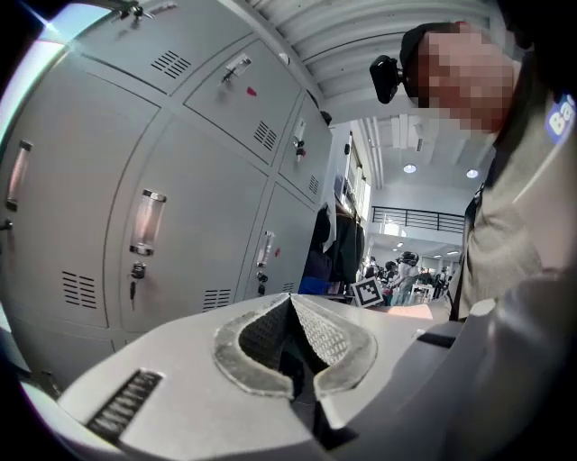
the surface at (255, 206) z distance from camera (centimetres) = 35.0
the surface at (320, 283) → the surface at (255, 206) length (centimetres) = 27.6
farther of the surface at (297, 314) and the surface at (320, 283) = surface at (320, 283)
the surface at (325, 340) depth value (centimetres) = 6.5
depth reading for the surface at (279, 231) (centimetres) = 42.6
